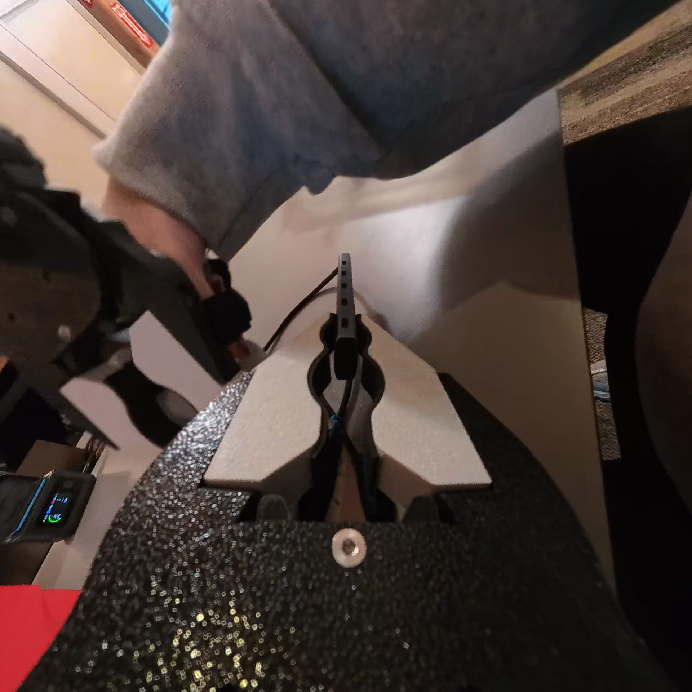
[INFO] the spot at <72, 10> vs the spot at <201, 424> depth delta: 3177 mm
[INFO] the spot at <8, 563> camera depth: 431 mm
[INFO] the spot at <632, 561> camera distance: 95 mm
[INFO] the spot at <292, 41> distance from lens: 109 mm
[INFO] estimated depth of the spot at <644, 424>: 131 mm
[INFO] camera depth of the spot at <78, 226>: 108 mm
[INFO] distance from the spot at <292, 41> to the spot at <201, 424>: 140 mm
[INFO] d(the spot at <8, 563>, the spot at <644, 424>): 760 mm
